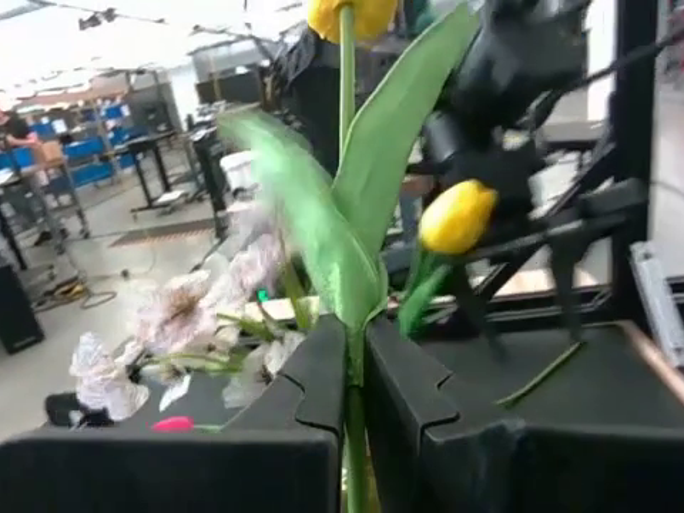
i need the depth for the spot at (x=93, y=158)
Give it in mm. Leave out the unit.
5160
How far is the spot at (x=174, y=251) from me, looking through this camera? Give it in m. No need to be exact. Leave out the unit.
4.29
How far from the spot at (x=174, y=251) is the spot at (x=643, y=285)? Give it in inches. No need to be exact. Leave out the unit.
165
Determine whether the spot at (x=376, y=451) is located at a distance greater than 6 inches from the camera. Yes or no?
No
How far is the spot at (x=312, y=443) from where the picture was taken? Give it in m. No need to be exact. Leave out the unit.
0.04
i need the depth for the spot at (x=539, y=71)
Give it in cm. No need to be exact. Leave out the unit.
28
